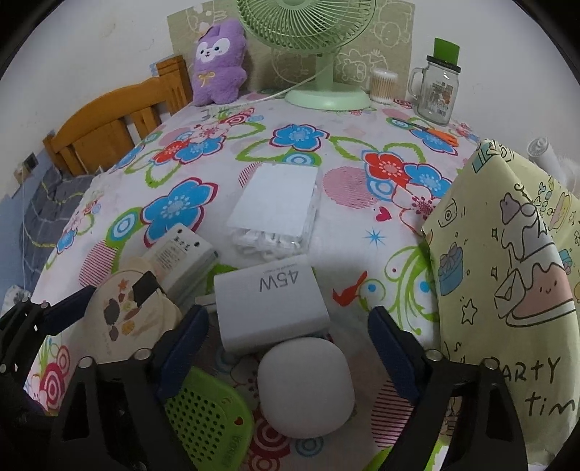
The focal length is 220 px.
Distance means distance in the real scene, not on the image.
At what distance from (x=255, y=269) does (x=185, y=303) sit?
0.062 meters

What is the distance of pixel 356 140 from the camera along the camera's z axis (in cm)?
25.8

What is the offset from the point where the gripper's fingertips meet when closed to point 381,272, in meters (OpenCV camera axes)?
(0.064, -0.020, 0.018)

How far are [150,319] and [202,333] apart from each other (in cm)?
3.4

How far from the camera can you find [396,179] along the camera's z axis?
207 mm

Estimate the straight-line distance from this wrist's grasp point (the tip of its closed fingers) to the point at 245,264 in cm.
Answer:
4.9

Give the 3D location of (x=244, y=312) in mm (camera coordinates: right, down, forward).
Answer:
(-22, 33, 110)

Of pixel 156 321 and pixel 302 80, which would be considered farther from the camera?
pixel 302 80

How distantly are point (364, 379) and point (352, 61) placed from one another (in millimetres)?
581

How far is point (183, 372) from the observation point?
78mm

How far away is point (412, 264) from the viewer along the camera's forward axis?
148 mm

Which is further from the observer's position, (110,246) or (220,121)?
(220,121)

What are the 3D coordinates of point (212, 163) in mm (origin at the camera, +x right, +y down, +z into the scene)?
(-90, -101, 242)

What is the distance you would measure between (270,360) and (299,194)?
0.109 m

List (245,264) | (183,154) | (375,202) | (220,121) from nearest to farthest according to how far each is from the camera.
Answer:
(245,264) < (375,202) < (183,154) < (220,121)

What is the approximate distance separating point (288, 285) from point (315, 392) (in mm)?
57

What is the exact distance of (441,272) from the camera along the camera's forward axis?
0.399ft

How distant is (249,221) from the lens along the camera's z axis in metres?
0.141

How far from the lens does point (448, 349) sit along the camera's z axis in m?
0.094

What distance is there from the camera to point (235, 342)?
0.102 metres

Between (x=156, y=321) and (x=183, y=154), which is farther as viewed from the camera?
(x=183, y=154)

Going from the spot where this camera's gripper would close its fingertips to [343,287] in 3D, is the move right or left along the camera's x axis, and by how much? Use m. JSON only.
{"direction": "right", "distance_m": 0.035}

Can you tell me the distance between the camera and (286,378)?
0.289 ft

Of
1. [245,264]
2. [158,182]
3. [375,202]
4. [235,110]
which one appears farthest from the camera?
[235,110]

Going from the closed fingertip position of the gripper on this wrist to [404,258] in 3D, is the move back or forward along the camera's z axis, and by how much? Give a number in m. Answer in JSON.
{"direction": "forward", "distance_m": 0.023}

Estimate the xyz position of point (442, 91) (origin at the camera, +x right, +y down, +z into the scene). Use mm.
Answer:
(290, -296, 264)

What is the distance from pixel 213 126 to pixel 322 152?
201mm
